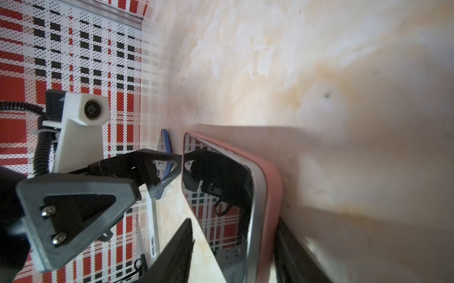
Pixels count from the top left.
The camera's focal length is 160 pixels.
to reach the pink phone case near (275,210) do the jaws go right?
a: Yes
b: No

a: Yes

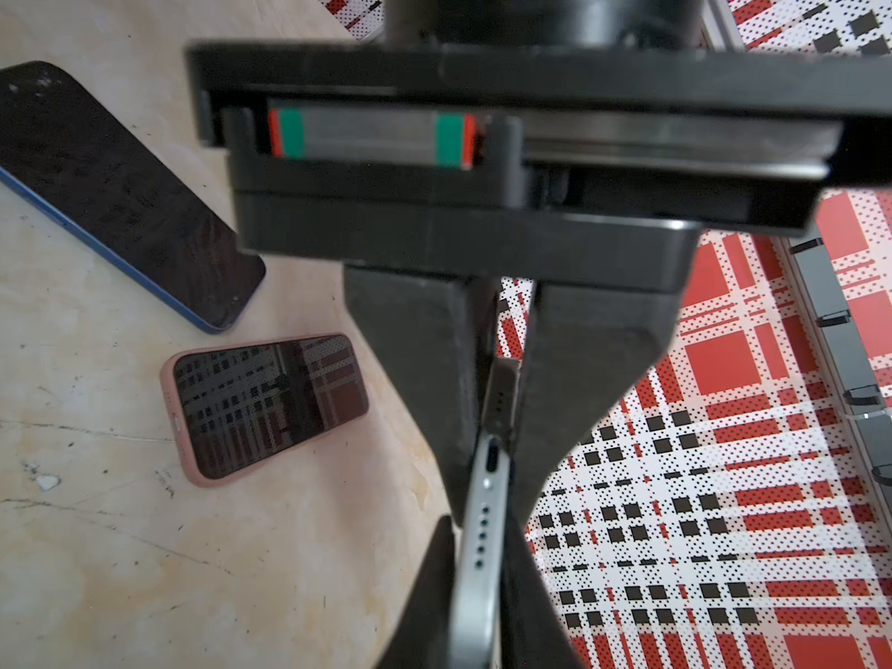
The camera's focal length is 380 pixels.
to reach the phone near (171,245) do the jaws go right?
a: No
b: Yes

a: No

